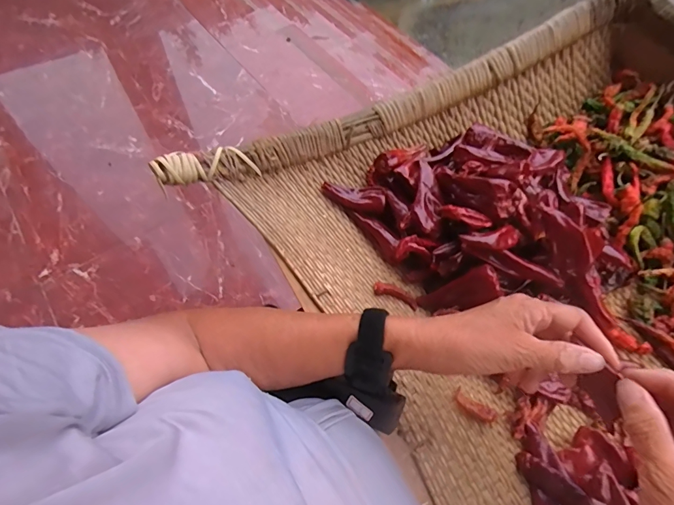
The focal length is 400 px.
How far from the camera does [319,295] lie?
419 millimetres

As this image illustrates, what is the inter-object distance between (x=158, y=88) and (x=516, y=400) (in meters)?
1.271

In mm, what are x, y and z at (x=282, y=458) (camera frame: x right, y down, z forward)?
(-32, 123, 237)

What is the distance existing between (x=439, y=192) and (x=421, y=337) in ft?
0.711

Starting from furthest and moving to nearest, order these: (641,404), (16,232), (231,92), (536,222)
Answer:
(231,92)
(16,232)
(536,222)
(641,404)

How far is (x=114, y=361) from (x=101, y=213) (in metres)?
0.897

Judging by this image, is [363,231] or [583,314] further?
[363,231]

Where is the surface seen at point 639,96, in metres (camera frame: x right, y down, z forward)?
(0.397, -0.204, 0.522)

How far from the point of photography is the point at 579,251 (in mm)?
384

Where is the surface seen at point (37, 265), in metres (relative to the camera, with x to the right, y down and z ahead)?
(-0.695, 0.031, 0.925)

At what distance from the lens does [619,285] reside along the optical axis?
0.458m

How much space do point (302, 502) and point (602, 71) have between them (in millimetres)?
657

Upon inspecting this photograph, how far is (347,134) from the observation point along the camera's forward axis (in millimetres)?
497

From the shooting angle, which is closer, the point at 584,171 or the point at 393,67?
the point at 584,171

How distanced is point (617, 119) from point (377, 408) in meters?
0.469

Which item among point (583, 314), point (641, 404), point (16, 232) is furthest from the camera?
point (16, 232)

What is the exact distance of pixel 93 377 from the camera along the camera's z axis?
217 mm

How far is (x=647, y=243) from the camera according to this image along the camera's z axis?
45.6cm

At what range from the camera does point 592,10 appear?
519mm

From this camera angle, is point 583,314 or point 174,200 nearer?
point 583,314

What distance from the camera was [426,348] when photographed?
295 millimetres

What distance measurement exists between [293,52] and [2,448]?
56.08 inches

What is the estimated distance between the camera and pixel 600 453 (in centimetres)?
36.2
